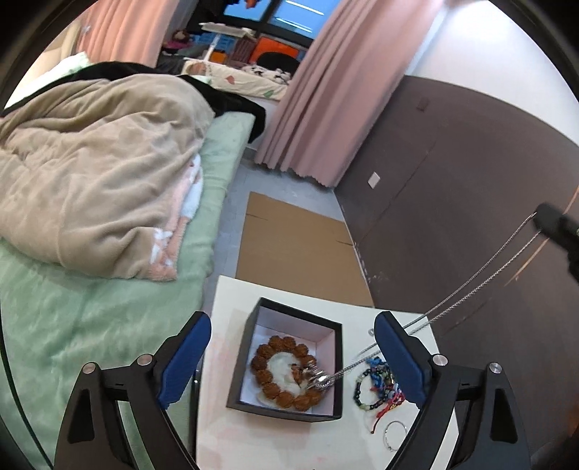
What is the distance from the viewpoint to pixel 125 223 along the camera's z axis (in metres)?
0.222

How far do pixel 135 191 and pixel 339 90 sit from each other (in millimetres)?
1432

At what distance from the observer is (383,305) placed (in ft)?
3.277

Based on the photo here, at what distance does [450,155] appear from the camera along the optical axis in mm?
762

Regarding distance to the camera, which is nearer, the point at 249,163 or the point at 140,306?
the point at 140,306

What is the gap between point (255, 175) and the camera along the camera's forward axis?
148.4 centimetres

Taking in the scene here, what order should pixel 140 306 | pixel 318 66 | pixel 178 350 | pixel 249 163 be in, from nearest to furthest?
pixel 178 350, pixel 140 306, pixel 318 66, pixel 249 163

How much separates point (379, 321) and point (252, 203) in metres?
1.205

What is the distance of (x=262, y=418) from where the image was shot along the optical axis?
0.188 metres

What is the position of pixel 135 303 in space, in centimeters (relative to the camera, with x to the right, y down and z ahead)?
(-18.7, 6.2, 21.5)

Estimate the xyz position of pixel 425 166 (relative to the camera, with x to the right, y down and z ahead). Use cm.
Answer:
(67.2, -42.6, 91.3)

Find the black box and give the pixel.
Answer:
(250, 347)

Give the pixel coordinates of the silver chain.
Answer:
[473, 293]

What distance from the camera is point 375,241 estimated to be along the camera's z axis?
1.182 m

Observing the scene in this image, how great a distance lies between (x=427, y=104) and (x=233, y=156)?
116.3cm

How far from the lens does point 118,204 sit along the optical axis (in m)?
0.227

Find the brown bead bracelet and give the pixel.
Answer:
[266, 374]

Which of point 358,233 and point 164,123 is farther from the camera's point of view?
point 358,233

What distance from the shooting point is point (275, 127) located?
1.325m

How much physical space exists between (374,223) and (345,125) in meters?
0.734
